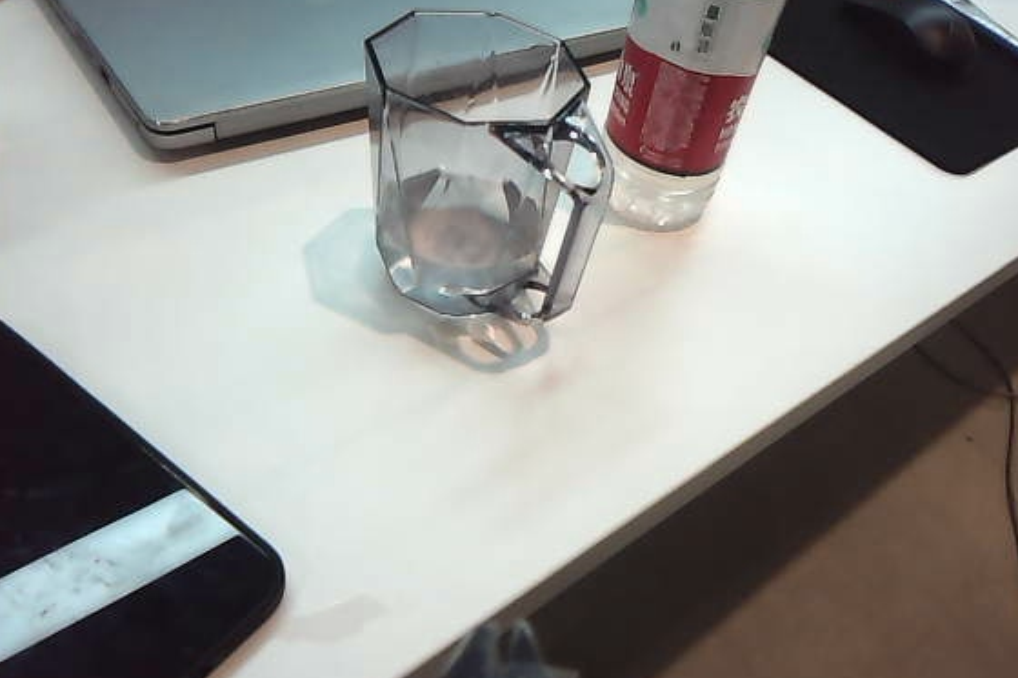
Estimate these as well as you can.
Is the mug at <479, 162>'s width under 50 millimetres?

no

Find the distance between the mug at <479, 162> and the camera. Give it in millimeters.

284

